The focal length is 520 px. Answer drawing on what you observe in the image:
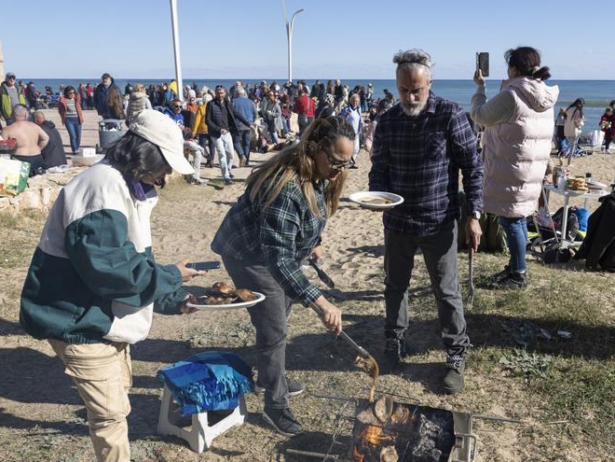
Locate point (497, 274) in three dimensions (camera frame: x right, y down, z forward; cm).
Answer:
(197, 45, 532)

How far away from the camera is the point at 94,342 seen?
2328mm

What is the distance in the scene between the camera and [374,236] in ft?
24.8

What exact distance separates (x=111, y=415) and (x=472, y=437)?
1.75 meters

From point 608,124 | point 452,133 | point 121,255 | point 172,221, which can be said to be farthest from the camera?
point 608,124

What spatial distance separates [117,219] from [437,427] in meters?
1.85

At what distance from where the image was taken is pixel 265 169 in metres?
2.68

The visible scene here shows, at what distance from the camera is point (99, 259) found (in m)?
2.09

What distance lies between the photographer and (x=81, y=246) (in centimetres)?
208

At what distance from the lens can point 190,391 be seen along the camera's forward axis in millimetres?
3025

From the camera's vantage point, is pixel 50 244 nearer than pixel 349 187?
Yes

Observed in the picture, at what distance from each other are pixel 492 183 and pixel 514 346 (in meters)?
1.48

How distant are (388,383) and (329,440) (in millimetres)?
767

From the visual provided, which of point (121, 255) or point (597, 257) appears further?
point (597, 257)

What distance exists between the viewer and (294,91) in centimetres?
2427

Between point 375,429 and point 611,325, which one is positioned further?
point 611,325

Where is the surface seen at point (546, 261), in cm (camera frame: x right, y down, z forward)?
(292, 38, 624)

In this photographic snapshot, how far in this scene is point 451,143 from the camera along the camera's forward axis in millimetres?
3288

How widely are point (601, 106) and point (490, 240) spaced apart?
49281mm

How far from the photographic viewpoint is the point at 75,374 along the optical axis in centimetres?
234

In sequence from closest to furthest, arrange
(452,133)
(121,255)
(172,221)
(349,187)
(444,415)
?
(121,255) < (444,415) < (452,133) < (172,221) < (349,187)

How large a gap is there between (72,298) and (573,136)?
15115 mm

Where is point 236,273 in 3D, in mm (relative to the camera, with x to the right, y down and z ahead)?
(-389, 236, 2908)
